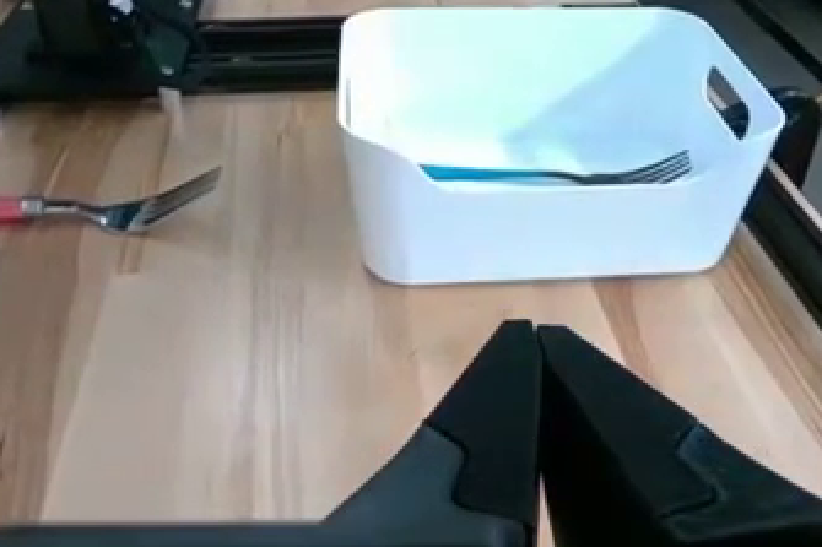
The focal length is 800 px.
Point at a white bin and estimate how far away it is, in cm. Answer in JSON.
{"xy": [543, 143], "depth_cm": 46.7}
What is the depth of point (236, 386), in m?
0.318
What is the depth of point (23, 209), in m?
0.392
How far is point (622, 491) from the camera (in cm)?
6.6
